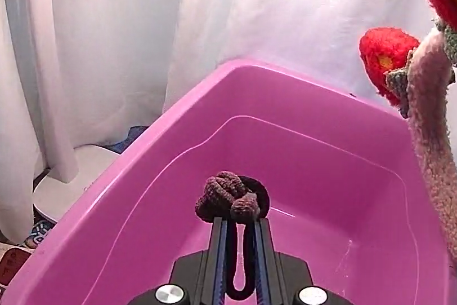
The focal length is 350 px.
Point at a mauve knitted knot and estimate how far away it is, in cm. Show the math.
Pixel: (234, 198)
Edge pixels: (202, 196), (268, 199)
Size in the image = √((268 - 202)² + (199 - 196)²) = 66 px
Actual size ≈ 2.5 cm
Distance = focal length · actual size / size in the image = 350 · 2.5 / 66 = 13.3 cm
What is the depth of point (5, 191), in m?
0.31
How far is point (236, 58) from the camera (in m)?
0.38
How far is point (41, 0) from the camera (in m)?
0.27
